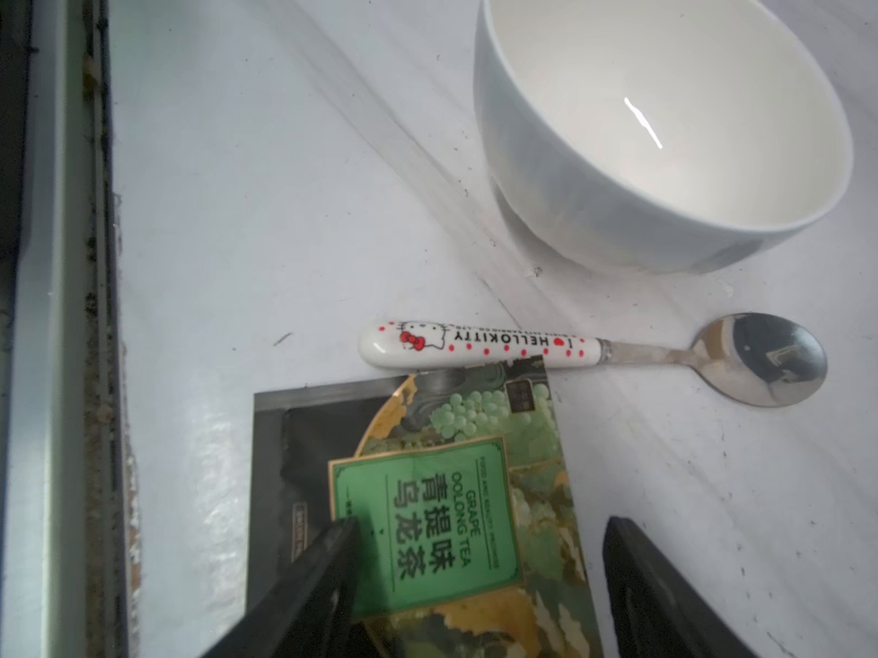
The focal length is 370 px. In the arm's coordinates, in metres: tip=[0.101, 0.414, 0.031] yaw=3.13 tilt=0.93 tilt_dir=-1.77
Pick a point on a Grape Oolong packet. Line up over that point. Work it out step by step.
Grape Oolong packet: at (426, 485)
Where the gripper would land: (480, 538)
Error right in the image ≈ -0.016 m
Error up in the image ≈ 0.012 m
Image right, in the arm's axes = (cos(yaw), sin(yaw)) = (cos(3.13), sin(3.13)) = (-1.000, 0.012)
Image up, in the arm's axes = (-sin(yaw), cos(yaw)) = (-0.012, -1.000)
Move = error right × image right + error up × image up = -0.016 × (-1.000, 0.012) + 0.012 × (-0.012, -1.000) = (0.016, -0.012) m
New position = tip + move = (0.101, 0.414) + (0.016, -0.012) = (0.117, 0.402) m
Length of the move = √(0.016² + (-0.012)²) = 0.02000 m
Lined up to begin with (within 0.02 m)? 0.02000 ≥ 0.02, so no
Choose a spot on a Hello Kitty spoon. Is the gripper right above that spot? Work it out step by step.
Hello Kitty spoon: at (482, 343)
Where the gripper would land: (480, 538)
Error right in the image ≈ -0.001 m
Error up in the image ≈ 0.053 m
Image right, in the arm's axes = (cos(yaw), sin(yaw)) = (cos(3.13), sin(3.13)) = (-1.000, 0.012)
Image up, in the arm's axes = (-sin(yaw), cos(yaw)) = (-0.012, -1.000)
Move = error right × image right + error up × image up = -0.001 × (-1.000, 0.012) + 0.053 × (-0.012, -1.000) = (0.000, -0.053) m
New position = tip + move = (0.101, 0.414) + (0.000, -0.053) = (0.101, 0.361) m
Length of the move = √(0.000² + (-0.053)²) = 0.053 m
Lined up (within 0.02 m)? 0.053 ≥ 0.02, so no
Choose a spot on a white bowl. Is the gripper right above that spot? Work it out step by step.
White bowl: at (541, 199)
Where the gripper would land: (480, 538)
Error right in the image ≈ 0.007 m
Error up in the image ≈ 0.079 m
Image right, in the arm's axes = (cos(yaw), sin(yaw)) = (cos(3.13), sin(3.13)) = (-1.000, 0.012)
Image up, in the arm's axes = (-sin(yaw), cos(yaw)) = (-0.012, -1.000)
Move = error right × image right + error up × image up = 0.007 × (-1.000, 0.012) + 0.079 × (-0.012, -1.000) = (-0.008, -0.079) m
New position = tip + move = (0.101, 0.414) + (-0.008, -0.079) = (0.093, 0.335) m
Length of the move = √((-0.008)² + (-0.079)²) = 0.079 m
Lined up (within 0.02 m)? 0.079 ≥ 0.02, so no
